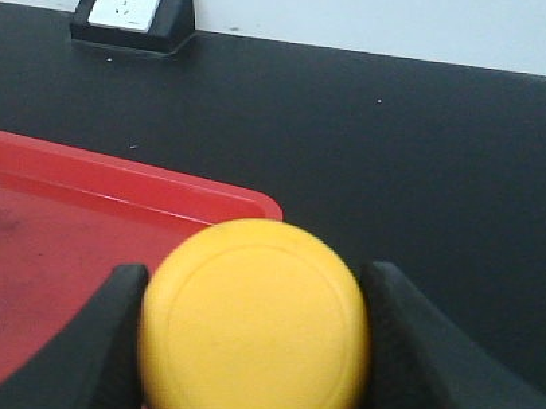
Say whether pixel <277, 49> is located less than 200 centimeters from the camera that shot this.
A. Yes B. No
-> A.
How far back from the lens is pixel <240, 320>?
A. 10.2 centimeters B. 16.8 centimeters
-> A.
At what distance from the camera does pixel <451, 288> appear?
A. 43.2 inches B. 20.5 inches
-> B.
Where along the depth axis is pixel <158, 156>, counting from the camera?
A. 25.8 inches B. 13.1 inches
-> A.
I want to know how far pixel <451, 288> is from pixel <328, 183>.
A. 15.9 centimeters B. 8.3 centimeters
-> A.
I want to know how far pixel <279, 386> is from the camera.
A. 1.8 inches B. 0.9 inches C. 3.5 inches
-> C.
